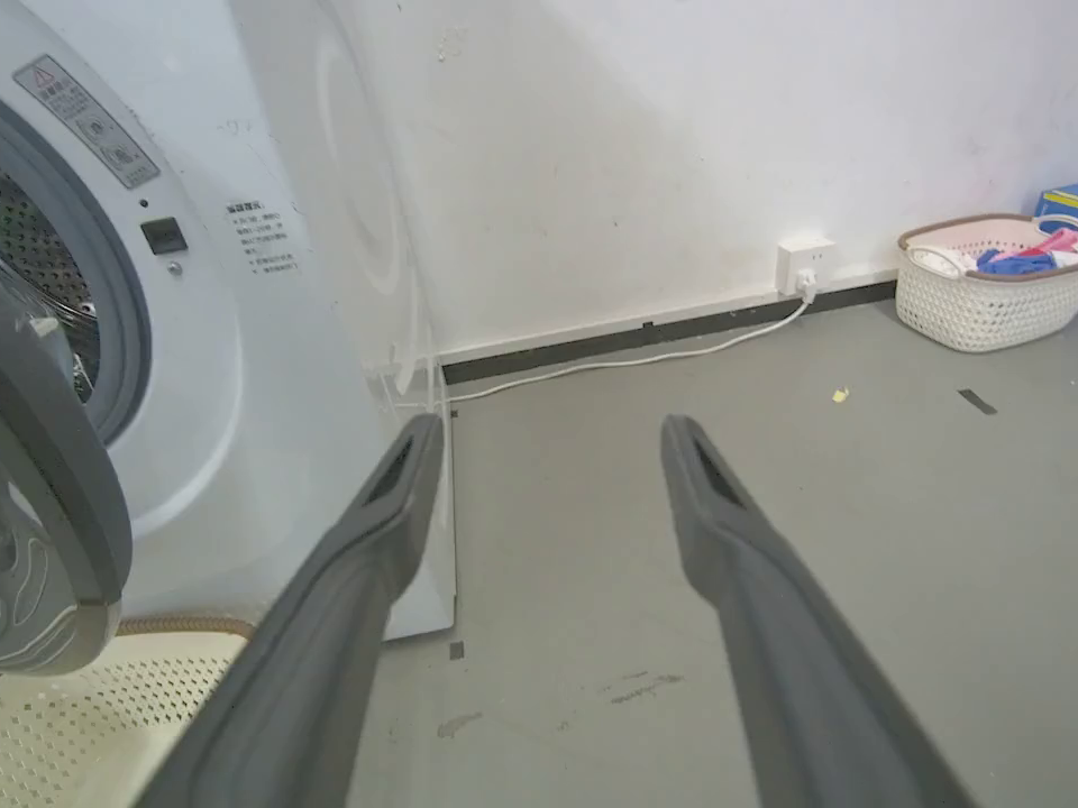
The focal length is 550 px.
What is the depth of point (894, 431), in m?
0.79
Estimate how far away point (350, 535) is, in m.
0.08
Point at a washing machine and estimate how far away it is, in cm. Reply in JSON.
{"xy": [128, 355], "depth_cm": 39.2}
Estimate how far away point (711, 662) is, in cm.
56.0
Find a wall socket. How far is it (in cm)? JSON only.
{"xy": [806, 250], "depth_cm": 96.7}
